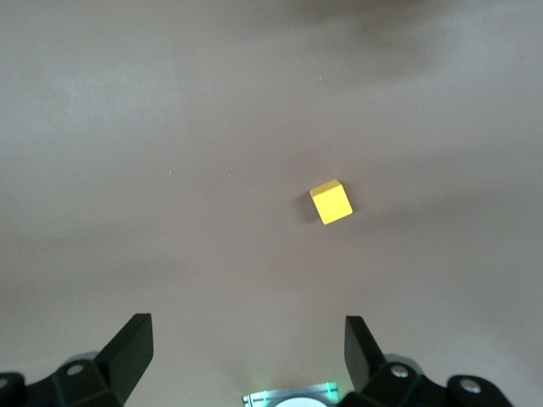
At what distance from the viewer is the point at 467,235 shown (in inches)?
22.62

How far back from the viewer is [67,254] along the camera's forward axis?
1.907ft

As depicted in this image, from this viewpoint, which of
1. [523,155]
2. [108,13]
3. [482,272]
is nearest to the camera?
[108,13]

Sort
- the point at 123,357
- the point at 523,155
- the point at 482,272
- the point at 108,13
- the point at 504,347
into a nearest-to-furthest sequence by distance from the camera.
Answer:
the point at 123,357 < the point at 108,13 < the point at 523,155 < the point at 482,272 < the point at 504,347

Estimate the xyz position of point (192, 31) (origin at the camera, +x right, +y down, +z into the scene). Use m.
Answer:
(-0.121, -0.257, 0.484)

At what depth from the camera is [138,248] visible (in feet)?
1.899

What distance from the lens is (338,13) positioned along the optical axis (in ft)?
1.570

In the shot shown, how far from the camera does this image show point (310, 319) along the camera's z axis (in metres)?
0.621

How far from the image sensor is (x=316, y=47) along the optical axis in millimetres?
491

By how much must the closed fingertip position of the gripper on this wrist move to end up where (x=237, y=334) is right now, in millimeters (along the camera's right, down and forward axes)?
(-58, 190, 466)

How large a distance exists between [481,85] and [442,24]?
11.2 cm

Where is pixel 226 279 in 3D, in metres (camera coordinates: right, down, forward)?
(-0.085, 0.136, 0.597)

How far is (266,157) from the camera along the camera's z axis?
1.759 ft

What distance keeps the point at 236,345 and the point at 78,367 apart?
1.879 feet

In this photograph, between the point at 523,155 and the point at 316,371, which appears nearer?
the point at 523,155

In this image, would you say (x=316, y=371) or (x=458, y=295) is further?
(x=316, y=371)

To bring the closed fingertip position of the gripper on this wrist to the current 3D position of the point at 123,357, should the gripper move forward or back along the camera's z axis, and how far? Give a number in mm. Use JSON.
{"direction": "back", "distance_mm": 43}

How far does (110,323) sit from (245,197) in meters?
0.361

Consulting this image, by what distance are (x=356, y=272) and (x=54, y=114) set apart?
57.0cm

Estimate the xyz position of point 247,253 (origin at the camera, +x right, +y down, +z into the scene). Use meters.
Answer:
(-0.047, 0.086, 0.583)

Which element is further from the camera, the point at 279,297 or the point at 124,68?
the point at 279,297

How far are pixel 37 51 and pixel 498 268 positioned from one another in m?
0.845

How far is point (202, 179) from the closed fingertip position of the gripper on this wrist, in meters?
0.410

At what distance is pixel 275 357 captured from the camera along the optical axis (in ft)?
2.114

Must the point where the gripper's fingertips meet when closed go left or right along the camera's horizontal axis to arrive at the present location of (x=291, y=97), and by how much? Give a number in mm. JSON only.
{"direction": "right", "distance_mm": 39}

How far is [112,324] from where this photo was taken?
621 millimetres

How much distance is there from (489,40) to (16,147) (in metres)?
0.760
